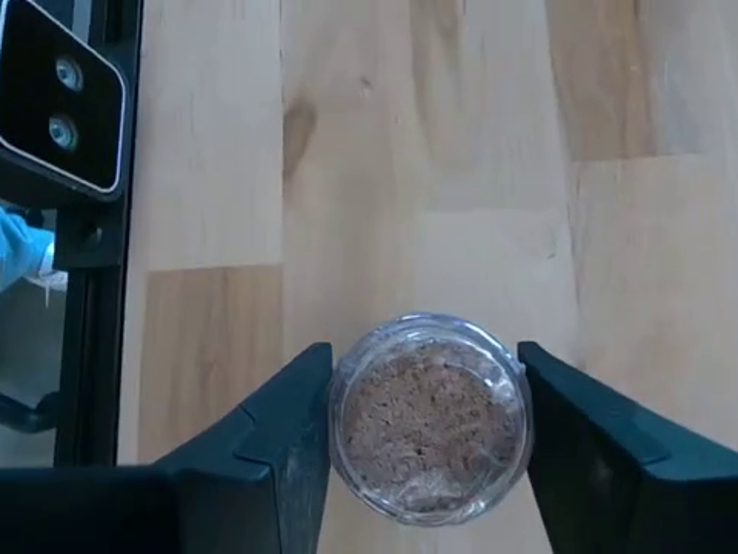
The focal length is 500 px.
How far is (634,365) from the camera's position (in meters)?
0.134

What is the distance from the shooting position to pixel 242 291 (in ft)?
0.506

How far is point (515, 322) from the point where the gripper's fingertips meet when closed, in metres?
0.044

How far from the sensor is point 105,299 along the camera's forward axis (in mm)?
159

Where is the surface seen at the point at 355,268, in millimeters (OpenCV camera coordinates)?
(-4, -2, 150)

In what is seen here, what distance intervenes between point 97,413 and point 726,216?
0.636 feet

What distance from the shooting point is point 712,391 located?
13.0 centimetres

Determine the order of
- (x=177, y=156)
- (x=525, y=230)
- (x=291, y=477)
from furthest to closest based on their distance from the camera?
(x=177, y=156), (x=525, y=230), (x=291, y=477)

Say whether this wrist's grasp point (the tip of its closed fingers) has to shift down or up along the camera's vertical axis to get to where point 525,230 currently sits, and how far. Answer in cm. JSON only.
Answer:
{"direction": "up", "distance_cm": 3.3}

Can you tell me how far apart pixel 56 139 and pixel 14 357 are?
79mm

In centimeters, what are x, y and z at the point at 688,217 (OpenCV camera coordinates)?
(9.0, -1.7, 13.9)

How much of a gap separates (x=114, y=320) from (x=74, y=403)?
0.028 meters

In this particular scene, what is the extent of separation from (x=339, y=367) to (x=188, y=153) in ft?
0.358

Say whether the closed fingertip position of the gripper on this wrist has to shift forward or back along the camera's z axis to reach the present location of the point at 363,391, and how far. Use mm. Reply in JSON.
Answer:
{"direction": "back", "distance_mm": 25}

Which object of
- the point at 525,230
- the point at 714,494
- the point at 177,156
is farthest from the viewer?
the point at 177,156

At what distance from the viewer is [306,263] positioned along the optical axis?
0.153 metres

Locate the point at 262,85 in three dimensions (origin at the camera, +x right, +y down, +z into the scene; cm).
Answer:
(-3.6, -6.4, 16.6)

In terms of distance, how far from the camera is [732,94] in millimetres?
143

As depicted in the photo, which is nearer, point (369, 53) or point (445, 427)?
point (445, 427)

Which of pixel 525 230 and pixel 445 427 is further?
pixel 525 230

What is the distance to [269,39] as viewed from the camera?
169 millimetres

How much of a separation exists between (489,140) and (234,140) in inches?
3.23

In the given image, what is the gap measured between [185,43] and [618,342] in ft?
0.559

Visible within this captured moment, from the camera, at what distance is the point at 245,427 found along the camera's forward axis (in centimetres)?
6.8

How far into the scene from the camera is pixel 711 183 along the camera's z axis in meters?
0.139

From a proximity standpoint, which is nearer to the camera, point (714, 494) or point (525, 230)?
point (714, 494)

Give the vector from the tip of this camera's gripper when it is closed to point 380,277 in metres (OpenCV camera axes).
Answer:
(-0.009, -0.019, 0.040)
